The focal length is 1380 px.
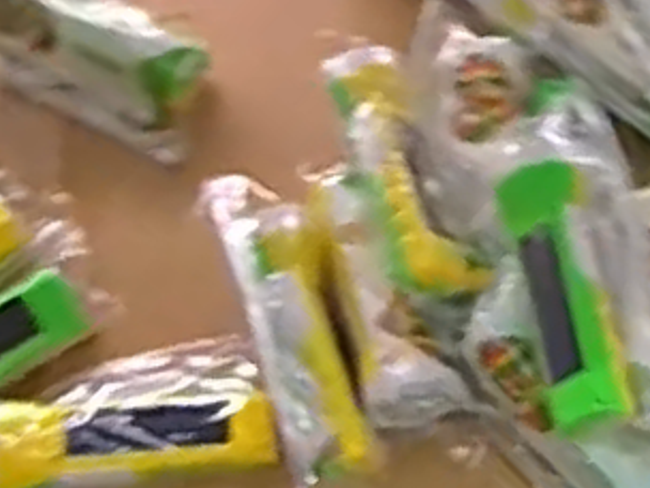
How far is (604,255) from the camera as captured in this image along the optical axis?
29.83 inches

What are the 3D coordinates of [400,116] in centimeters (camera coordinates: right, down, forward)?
(4.7, -7.8, 84.8)

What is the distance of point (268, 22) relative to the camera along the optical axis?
38.36 inches

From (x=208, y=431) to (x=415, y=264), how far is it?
0.149 m

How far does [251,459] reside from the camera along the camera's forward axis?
78.0cm

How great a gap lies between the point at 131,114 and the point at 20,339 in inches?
6.91

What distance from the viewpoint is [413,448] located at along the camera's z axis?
80.4 centimetres

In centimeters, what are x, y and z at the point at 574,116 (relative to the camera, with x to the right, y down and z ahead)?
(14.5, -7.4, 79.2)

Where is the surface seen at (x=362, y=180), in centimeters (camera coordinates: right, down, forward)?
(2.4, -3.9, 86.1)

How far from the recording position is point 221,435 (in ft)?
2.601

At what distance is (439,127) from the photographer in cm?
85.5

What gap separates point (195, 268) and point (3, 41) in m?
0.200

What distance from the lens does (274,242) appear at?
812 millimetres

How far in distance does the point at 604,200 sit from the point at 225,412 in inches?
9.69

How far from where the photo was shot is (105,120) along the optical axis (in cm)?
93.5

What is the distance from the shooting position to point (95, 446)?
786 mm
